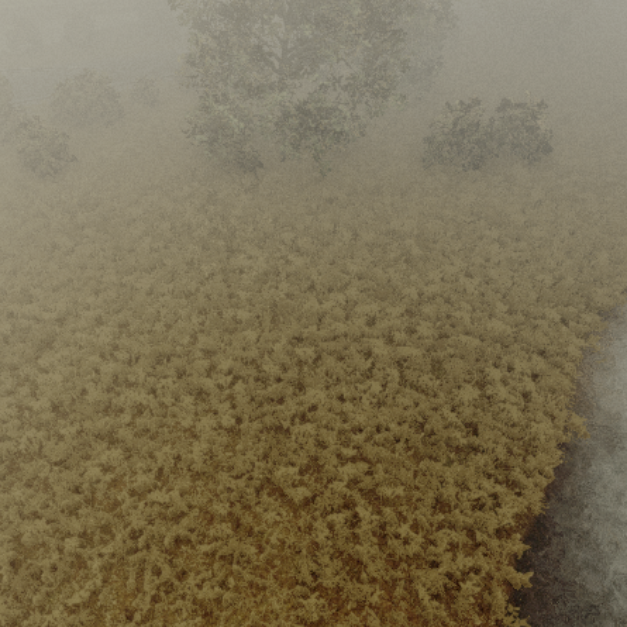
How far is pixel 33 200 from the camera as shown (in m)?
21.1

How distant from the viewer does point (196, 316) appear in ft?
53.5

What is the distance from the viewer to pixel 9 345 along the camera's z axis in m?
14.2

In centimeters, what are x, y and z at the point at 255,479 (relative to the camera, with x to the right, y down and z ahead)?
(-157, 446, 1163)

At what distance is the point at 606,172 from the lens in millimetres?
27871

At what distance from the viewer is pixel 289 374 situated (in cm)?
1412

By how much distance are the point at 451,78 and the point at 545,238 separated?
26360 millimetres

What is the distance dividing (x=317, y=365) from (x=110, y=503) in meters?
7.51

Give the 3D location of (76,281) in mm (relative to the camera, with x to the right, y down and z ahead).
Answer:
(-9526, -1271, 17261)

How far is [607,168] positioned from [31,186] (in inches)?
1237

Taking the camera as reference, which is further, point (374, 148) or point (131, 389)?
point (374, 148)

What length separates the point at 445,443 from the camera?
43.0 ft

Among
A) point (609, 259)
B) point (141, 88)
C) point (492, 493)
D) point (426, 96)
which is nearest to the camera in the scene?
point (492, 493)

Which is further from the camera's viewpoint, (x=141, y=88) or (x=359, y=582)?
(x=141, y=88)

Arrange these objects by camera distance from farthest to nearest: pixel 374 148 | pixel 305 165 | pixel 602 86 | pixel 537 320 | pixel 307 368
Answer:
pixel 602 86 → pixel 374 148 → pixel 305 165 → pixel 537 320 → pixel 307 368

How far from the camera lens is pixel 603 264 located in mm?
20166

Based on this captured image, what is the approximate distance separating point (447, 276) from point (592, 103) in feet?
96.0

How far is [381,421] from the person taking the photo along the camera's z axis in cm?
1329

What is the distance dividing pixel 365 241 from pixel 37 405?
1459 centimetres

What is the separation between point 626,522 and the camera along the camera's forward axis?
1201 centimetres

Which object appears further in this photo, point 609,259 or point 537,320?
point 609,259

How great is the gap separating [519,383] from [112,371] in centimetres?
1276
